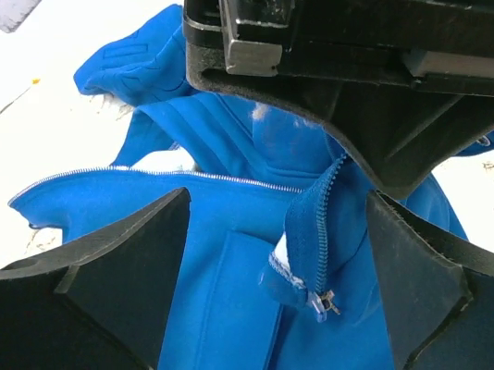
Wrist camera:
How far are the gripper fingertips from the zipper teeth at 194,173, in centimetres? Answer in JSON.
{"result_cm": 20}
